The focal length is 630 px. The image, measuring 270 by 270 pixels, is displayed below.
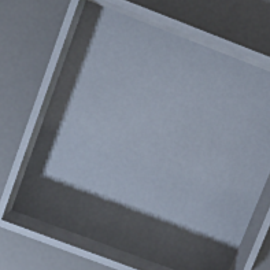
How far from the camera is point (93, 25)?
324 millimetres

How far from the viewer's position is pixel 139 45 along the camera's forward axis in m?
0.325

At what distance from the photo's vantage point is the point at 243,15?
0.327 metres

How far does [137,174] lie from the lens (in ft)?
1.080

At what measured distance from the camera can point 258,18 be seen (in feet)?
1.073
